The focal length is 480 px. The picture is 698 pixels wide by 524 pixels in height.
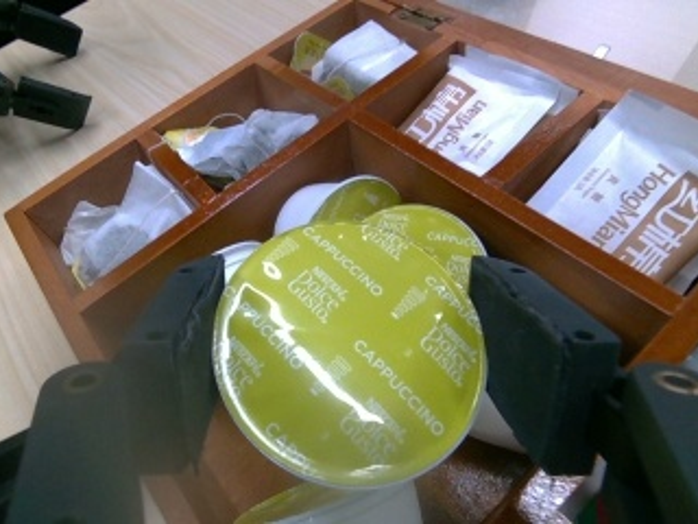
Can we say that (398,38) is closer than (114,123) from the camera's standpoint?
Yes

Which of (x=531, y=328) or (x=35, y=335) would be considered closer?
(x=531, y=328)

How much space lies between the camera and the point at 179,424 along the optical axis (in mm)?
70

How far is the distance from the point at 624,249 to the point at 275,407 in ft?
0.409

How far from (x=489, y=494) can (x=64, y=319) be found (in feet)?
0.479

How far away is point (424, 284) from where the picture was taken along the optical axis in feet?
0.301

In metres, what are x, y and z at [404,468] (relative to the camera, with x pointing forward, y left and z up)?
(0.077, -0.009, -0.033)

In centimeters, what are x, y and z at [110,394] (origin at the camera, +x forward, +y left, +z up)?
(5.9, 3.1, -1.7)

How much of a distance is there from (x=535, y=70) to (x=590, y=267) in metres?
0.088

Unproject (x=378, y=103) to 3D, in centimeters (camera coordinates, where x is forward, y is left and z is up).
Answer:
(19.1, -1.1, 6.3)

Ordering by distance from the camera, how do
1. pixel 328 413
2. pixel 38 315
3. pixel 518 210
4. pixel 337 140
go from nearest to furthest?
pixel 328 413 → pixel 518 210 → pixel 337 140 → pixel 38 315

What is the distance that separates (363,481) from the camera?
0.076 metres

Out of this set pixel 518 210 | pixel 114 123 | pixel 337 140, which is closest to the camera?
pixel 518 210

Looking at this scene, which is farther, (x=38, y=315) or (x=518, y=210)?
(x=38, y=315)

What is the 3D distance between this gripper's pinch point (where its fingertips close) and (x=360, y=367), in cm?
3.3

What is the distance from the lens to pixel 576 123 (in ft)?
0.552

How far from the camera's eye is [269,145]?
18.8 cm

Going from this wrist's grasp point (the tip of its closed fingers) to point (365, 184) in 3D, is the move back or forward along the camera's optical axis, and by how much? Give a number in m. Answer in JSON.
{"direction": "forward", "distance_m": 0.054}

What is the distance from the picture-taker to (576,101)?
0.172 metres

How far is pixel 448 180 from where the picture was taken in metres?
0.159

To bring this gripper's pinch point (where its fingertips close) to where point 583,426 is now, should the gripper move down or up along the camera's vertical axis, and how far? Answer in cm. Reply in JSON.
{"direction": "down", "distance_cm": 1.8}

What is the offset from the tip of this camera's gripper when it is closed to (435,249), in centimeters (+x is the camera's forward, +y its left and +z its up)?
(4.2, -2.9, 1.0)

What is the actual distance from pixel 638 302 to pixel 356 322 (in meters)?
0.085

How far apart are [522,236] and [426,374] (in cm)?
7.9

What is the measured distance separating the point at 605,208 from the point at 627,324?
41mm

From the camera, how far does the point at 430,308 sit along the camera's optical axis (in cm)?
9.0

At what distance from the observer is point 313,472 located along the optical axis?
7.6 cm
